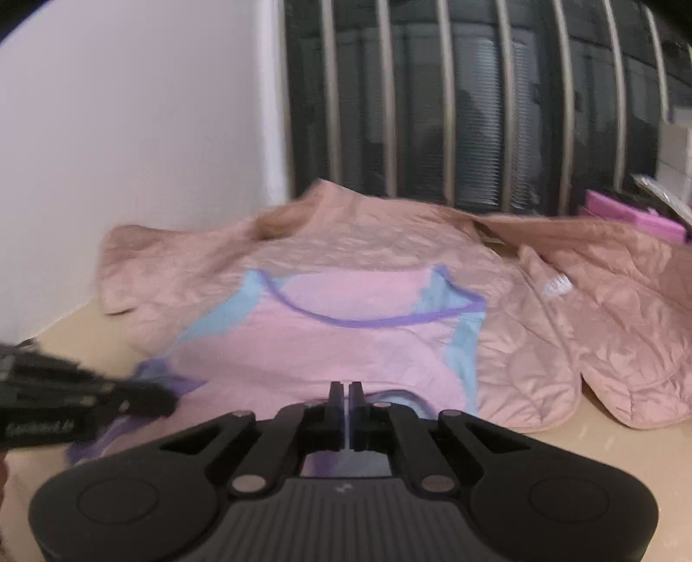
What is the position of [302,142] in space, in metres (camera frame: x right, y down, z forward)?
(-0.115, -0.449, 0.765)

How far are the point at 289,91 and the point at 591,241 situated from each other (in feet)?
2.55

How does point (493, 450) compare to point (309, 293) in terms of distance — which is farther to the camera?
point (309, 293)

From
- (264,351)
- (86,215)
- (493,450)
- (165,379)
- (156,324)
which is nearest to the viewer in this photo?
(493,450)

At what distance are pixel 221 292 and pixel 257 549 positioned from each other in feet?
1.31

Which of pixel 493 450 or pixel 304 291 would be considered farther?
pixel 304 291

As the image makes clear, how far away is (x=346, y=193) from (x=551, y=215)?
1.577 feet

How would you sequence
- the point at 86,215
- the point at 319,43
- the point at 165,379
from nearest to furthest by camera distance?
the point at 165,379 → the point at 86,215 → the point at 319,43

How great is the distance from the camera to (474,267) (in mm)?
446

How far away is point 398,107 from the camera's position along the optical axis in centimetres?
60.5

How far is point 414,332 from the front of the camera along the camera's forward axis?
30.5 centimetres

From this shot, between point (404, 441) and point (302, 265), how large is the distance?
42.5 centimetres

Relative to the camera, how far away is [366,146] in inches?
27.00

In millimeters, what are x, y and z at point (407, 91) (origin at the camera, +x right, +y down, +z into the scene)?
(139, -500, 594)

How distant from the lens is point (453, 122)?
568 mm

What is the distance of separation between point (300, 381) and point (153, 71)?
68.1cm

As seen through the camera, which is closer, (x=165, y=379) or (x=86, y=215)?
(x=165, y=379)

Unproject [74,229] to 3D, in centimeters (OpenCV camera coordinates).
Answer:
(-47.1, -14.5, 39.6)

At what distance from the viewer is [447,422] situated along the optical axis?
83 mm

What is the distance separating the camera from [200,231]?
0.68m

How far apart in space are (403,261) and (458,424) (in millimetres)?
414

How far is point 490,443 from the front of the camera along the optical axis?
0.242 ft

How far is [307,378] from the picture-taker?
26.0 cm
